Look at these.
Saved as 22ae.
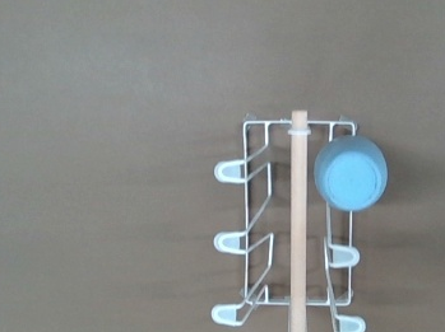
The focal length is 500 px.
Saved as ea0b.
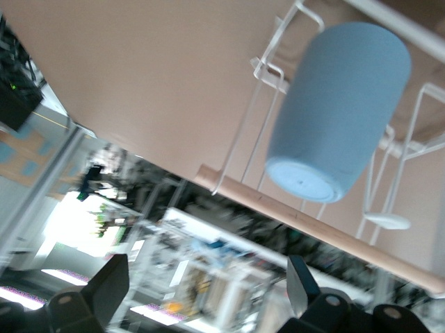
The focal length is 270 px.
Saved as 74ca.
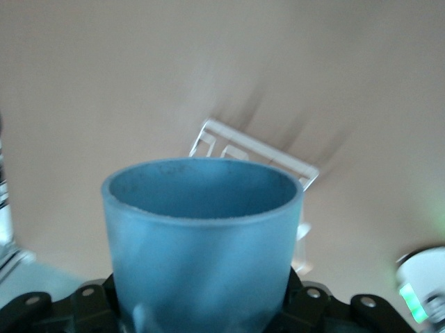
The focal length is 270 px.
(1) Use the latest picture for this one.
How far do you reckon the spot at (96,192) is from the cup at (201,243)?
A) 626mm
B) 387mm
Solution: A) 626mm
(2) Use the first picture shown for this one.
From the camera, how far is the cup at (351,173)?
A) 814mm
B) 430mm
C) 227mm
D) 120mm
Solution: B) 430mm
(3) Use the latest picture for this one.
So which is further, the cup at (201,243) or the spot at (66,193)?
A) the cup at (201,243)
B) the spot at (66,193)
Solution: B) the spot at (66,193)
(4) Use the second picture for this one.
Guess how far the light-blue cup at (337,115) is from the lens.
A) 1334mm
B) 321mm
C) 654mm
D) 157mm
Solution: D) 157mm
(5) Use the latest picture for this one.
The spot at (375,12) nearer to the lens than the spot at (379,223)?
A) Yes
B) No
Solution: A) Yes
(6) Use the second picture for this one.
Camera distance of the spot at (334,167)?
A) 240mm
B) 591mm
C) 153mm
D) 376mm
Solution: C) 153mm
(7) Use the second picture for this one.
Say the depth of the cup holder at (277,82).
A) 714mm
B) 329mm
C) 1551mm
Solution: B) 329mm
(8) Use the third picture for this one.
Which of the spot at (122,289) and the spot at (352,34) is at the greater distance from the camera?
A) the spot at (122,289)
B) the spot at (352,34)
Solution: B) the spot at (352,34)
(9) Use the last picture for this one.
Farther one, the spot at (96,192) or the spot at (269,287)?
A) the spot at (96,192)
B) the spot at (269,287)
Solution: A) the spot at (96,192)
